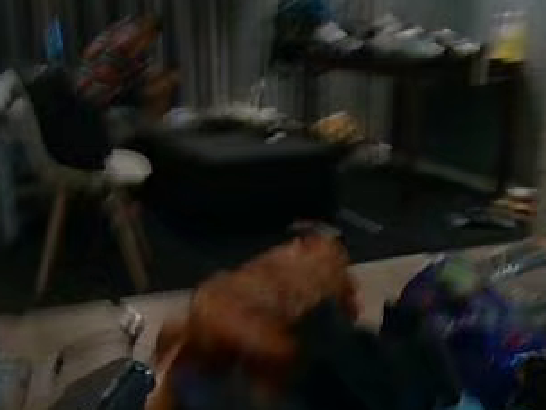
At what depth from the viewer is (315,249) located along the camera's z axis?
1.569ft

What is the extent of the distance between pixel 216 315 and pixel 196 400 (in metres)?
0.06

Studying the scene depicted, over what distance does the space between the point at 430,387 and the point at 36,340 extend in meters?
0.30

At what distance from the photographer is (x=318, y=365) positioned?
0.36 meters

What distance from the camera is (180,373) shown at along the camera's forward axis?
390 mm

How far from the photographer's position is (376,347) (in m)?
0.36

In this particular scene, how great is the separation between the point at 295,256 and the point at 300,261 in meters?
0.01

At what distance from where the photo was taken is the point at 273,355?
371 millimetres

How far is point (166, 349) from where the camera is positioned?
0.43 metres

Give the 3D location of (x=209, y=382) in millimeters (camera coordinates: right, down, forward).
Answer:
(-33, 92, 372)

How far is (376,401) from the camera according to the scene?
33.1 cm

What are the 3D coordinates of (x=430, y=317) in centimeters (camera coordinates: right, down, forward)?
(9.7, 6.9, 44.4)

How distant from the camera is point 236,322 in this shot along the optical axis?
0.40 metres

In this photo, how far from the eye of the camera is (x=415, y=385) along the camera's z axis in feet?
1.11

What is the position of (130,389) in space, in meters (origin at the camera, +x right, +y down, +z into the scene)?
(-0.019, 0.025, 0.097)
